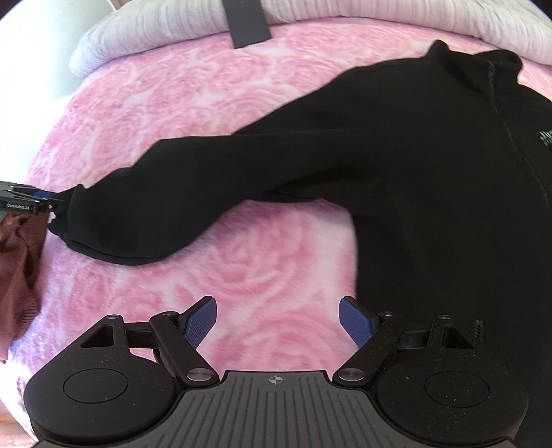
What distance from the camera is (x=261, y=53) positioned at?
345mm

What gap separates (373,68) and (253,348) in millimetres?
335

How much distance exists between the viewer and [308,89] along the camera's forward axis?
11.38 inches

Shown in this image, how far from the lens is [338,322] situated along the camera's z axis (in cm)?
17.3

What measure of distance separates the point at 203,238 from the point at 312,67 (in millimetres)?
280

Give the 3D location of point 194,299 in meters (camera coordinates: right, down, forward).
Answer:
(-0.067, 0.055, 0.207)

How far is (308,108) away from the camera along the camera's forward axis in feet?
0.805

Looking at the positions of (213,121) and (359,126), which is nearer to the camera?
(359,126)

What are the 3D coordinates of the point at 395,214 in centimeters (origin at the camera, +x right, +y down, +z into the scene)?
(9.4, -1.6, 17.9)

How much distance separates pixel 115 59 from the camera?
0.509 meters

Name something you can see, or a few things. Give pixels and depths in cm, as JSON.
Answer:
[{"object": "sleeve", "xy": [214, 186], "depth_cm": 19.6}, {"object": "pink rose-patterned bedspread", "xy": [269, 255], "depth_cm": 21.0}]

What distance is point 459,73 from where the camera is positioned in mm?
219

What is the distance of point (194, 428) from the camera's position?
38mm

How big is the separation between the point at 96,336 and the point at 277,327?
0.445ft

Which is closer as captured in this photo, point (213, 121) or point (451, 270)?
point (451, 270)

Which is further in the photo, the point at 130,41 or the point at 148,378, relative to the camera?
the point at 130,41

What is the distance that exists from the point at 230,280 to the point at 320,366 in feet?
0.327

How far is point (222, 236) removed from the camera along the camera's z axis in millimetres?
226
